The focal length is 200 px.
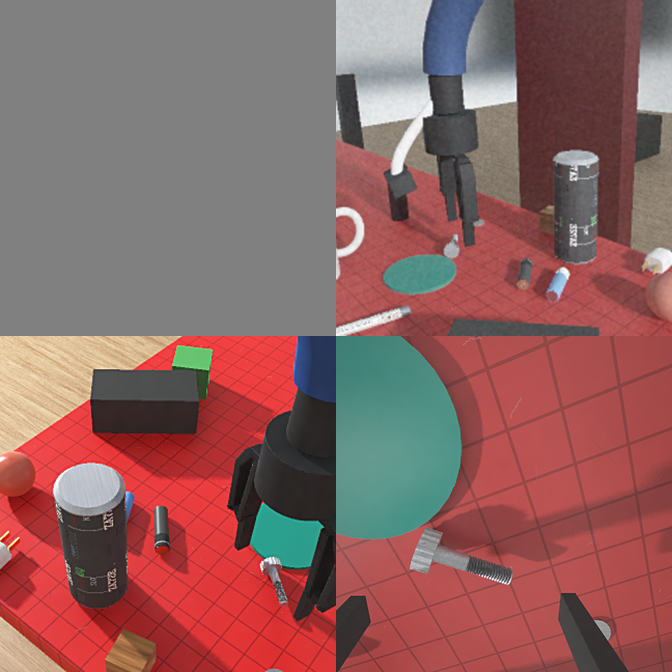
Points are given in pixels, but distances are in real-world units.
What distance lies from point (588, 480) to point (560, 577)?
54 mm

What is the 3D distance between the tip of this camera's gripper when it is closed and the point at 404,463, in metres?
0.065

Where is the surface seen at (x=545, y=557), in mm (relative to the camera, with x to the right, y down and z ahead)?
(21, 28, 108)

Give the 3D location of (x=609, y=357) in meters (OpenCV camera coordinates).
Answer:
(0.041, -0.057, 0.082)

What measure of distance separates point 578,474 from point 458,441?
0.055m

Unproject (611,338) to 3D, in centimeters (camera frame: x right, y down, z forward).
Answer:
(4.1, -6.3, 8.1)

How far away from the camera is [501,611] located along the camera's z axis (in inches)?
4.59

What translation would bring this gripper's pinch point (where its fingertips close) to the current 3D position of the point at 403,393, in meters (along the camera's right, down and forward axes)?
(-0.022, -0.085, -0.007)

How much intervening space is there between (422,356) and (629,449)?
93mm

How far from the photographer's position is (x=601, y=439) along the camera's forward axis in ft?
0.302

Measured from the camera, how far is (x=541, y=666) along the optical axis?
0.133m

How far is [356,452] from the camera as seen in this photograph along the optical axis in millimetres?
80

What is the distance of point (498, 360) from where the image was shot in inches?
3.11

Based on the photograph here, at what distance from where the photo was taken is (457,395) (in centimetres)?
8.1

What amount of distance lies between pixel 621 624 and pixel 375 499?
0.497 ft

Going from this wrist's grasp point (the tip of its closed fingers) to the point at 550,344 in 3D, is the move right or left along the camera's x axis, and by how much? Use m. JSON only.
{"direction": "right", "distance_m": 0.034}

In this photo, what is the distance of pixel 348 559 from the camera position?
9.9 cm

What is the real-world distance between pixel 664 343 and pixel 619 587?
0.113m

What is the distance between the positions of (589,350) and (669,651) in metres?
0.178

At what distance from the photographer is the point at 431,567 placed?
0.342 feet

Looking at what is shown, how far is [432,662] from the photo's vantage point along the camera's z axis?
125 mm
